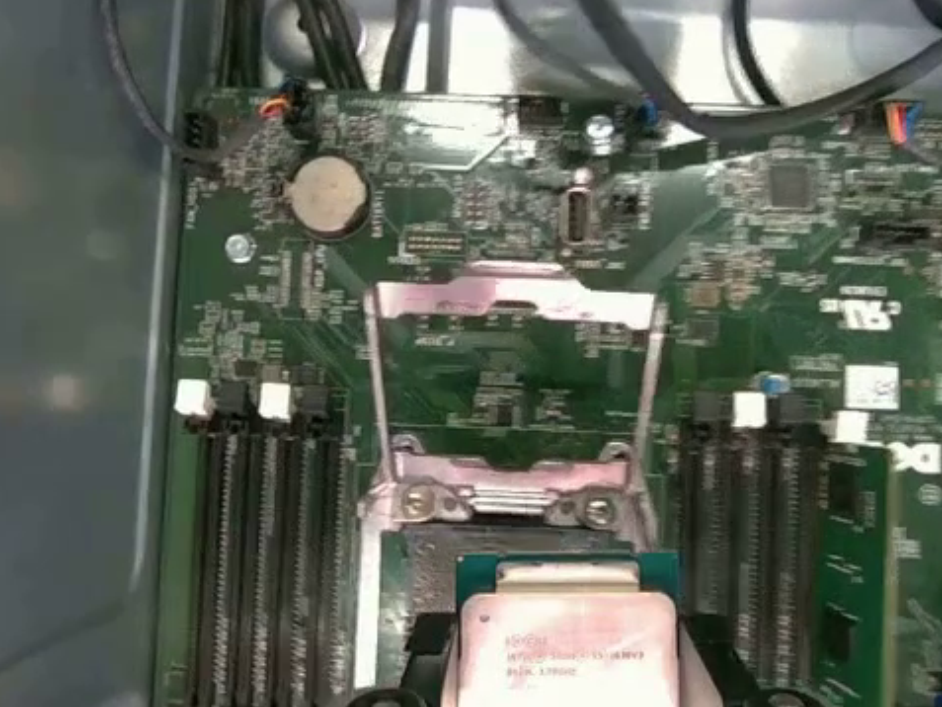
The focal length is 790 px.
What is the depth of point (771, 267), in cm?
20.8
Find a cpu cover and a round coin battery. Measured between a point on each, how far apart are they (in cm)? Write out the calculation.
Cpu cover: pixel (512, 299), depth ≈ 20.6 cm
Round coin battery: pixel (326, 194), depth ≈ 20.4 cm
Offset in the image plane ≈ 5.5 cm
Depth offset = 20.6 - 20.4 = 0.2 cm
Total distance = √(offset in the image plane² + depth offset²) = √(5.5² + 0.2²) = 5.5 cm
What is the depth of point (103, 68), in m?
0.173
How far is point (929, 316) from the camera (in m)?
0.207
